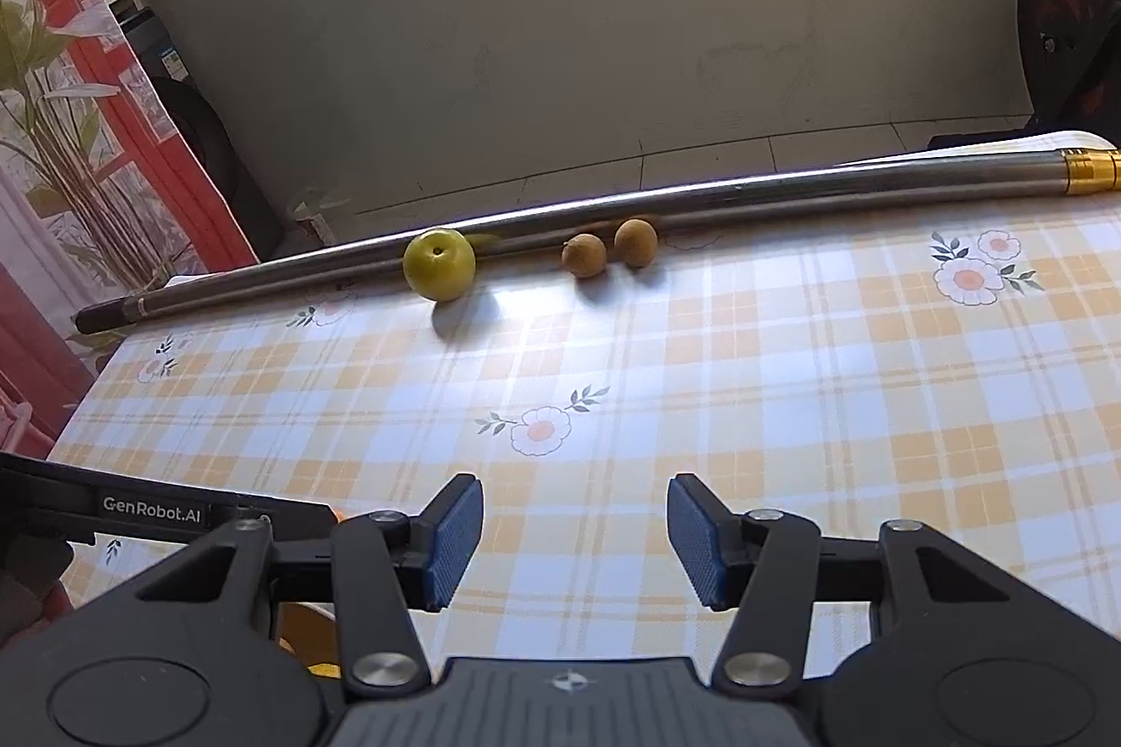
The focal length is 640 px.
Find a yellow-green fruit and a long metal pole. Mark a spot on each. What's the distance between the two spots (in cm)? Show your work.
Yellow-green fruit: pixel (439, 259), depth ≈ 38.7 cm
Long metal pole: pixel (864, 186), depth ≈ 34.3 cm
Offset across the image ≈ 26.0 cm
Depth offset = 38.7 − 34.3 = 4.4 cm
Distance = √(offset across the image² + depth offset²) = √(26.0² + 4.4²) = 26.4 cm
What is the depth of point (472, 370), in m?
0.358
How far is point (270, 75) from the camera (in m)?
1.421
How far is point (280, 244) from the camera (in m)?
1.716
